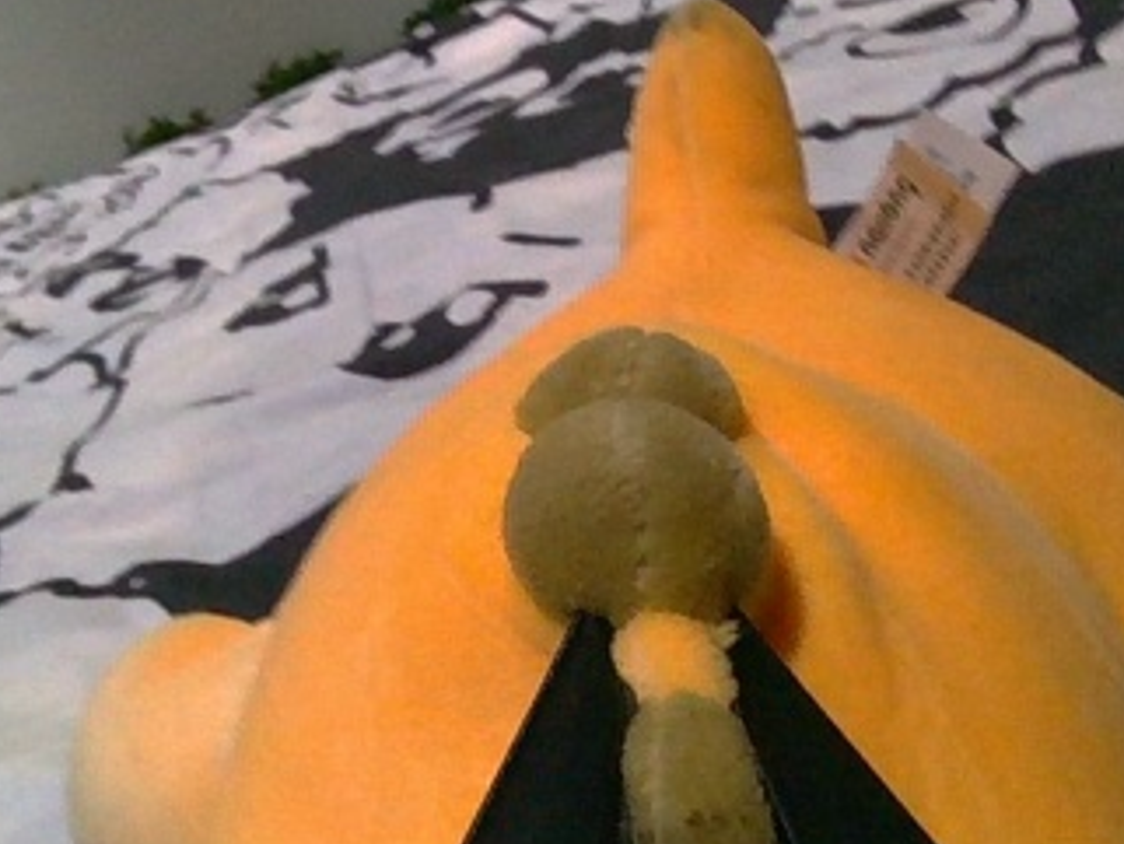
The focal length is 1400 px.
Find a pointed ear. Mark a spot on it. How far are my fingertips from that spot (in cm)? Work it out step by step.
Where the fingertips would meet: pixel (643, 651), depth: about 10.0 cm
Pointed ear: pixel (712, 134), depth: about 23.1 cm
Forward = object depth - fingertip depth = 23.1 - 10.0 = 13.1 cm
Right of the fingertips: about 2.2 cm
Down from the fingertips: about -5.6 cm
Distance = sqrt(forward^2 + right^2 + down^2) = sqrt(13.1^2 + 2.2^2 + (-5.6)^2) = 14.4 cm
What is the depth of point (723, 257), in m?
0.202
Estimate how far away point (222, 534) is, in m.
0.439
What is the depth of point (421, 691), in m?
0.108
